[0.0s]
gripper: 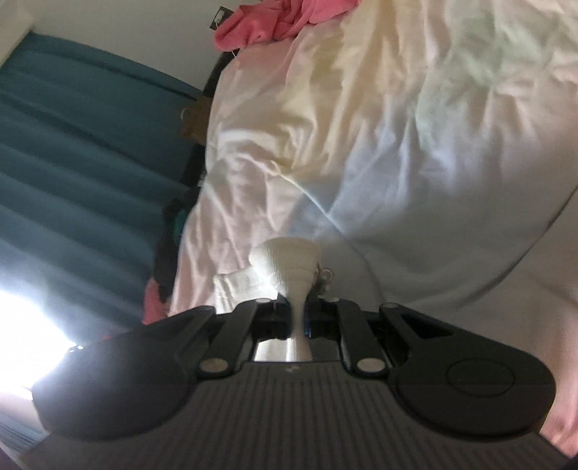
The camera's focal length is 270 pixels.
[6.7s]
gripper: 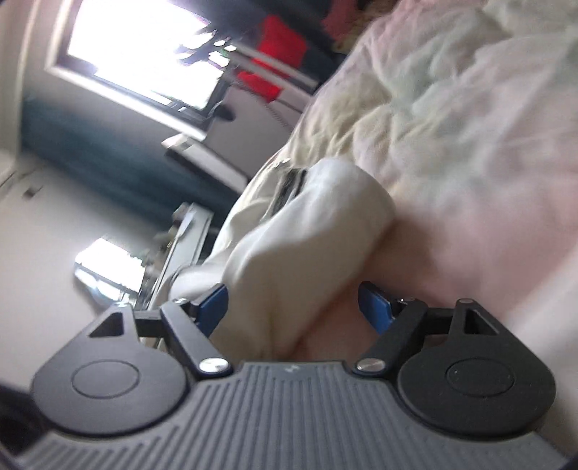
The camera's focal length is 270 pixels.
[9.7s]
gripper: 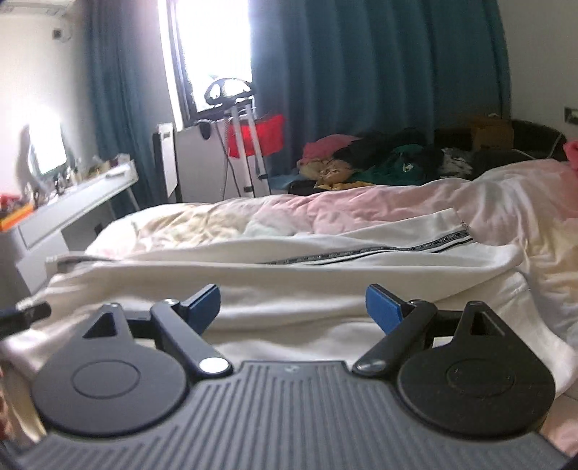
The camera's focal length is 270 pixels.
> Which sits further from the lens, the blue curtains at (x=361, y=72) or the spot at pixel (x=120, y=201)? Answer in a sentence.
That would be the spot at pixel (x=120, y=201).
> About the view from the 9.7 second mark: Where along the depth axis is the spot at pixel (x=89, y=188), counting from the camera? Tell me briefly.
Somewhere near 126.5cm.
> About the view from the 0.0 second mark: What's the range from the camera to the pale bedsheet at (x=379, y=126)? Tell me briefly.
22.7cm or so.
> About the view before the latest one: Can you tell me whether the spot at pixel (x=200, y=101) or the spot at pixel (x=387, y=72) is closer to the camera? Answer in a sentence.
The closer one is the spot at pixel (x=387, y=72).
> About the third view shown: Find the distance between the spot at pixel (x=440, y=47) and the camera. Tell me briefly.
107.2cm.
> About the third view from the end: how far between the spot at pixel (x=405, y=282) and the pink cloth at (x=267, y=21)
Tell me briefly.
Close to 63.0cm.
